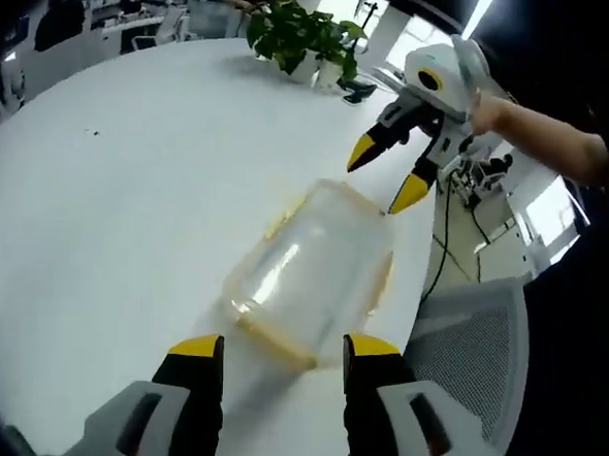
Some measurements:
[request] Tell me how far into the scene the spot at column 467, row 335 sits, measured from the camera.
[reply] About 213 mm from the camera.
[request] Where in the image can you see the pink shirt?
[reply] I can't spot any pink shirt.
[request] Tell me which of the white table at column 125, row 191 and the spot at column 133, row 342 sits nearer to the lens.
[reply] The spot at column 133, row 342 is nearer.
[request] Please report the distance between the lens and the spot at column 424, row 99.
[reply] Roughly 193 mm from the viewpoint.
